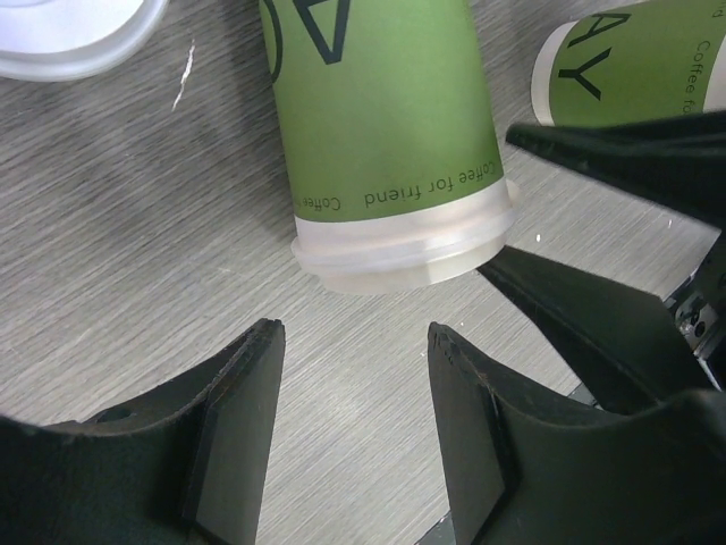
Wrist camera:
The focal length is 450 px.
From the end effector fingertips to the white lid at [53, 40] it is 12.2 centimetres.
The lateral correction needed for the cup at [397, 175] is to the right.
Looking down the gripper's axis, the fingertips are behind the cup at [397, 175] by 2.6 centimetres.
